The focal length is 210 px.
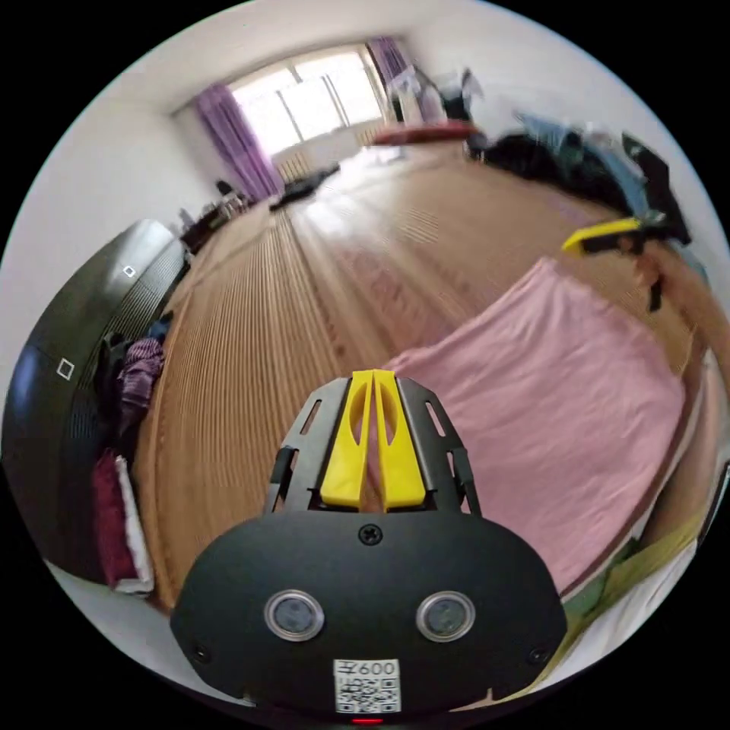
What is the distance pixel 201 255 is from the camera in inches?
47.29

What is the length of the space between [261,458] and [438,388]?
0.295 m

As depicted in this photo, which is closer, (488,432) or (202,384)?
(488,432)

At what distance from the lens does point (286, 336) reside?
0.431 meters

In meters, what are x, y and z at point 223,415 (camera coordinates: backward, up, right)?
(-0.379, -0.087, -0.302)

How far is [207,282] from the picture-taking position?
78.2cm

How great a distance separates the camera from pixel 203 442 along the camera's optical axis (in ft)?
1.179

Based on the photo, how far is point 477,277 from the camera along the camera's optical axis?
1.182 ft

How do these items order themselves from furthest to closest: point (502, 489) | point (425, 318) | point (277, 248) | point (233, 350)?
point (277, 248)
point (233, 350)
point (425, 318)
point (502, 489)

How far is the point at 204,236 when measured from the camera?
162.5 centimetres

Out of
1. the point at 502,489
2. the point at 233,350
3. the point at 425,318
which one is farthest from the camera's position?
the point at 233,350

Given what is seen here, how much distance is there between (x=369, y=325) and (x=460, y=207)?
1.631ft

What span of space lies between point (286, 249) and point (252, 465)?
0.677 meters

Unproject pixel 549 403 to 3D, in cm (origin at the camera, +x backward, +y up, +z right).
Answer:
(-20.9, -3.7, 22.2)

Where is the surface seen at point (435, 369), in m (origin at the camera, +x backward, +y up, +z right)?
(-0.272, 0.004, 0.085)

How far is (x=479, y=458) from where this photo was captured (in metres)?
0.210

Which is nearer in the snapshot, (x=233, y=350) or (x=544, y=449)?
(x=544, y=449)

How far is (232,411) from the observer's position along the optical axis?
1.241 feet

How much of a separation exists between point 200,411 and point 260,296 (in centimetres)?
34.5

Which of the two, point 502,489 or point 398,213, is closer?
point 502,489

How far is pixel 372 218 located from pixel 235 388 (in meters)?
0.614

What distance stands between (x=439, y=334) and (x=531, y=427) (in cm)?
19.3

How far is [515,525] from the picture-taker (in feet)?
0.541
